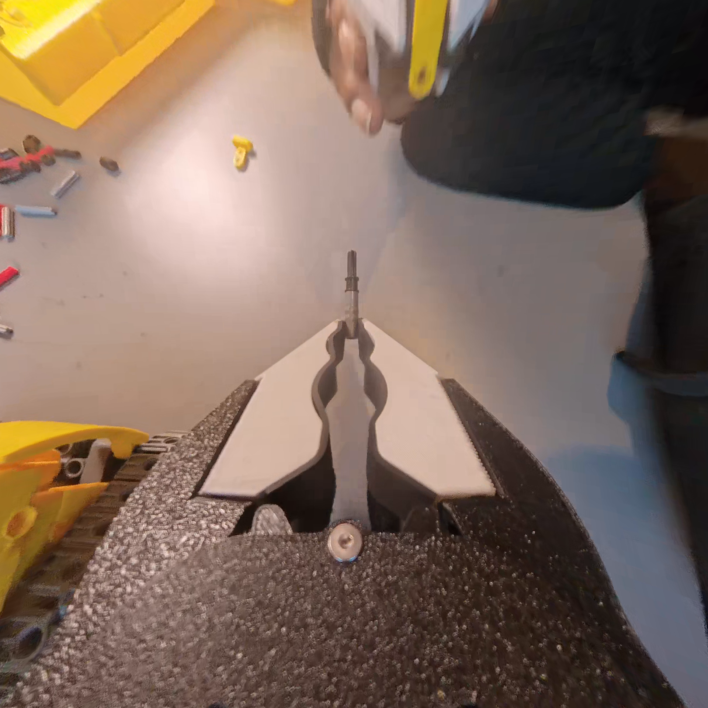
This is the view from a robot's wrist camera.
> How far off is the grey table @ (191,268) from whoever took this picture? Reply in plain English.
The distance between the lens and the grey table @ (191,268) is 20 cm.
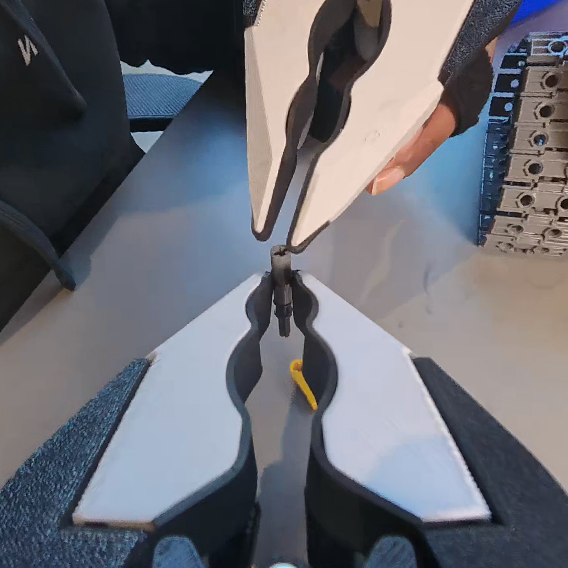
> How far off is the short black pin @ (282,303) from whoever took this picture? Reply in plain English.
The distance between the lens and the short black pin @ (282,303) is 15 cm.
